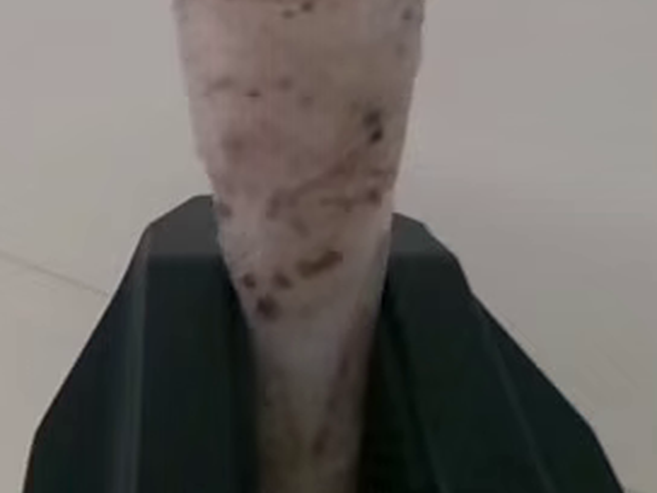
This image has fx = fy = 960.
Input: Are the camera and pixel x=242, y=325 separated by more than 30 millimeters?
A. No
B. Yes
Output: B
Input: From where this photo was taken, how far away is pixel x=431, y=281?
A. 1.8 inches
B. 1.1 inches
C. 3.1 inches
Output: C
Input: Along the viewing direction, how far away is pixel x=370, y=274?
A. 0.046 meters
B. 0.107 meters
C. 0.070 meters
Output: C
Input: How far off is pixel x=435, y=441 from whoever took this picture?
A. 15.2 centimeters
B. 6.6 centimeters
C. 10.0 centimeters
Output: B
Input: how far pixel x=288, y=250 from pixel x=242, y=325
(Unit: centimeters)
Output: 0.8 centimeters
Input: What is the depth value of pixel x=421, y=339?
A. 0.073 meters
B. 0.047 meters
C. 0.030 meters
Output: A
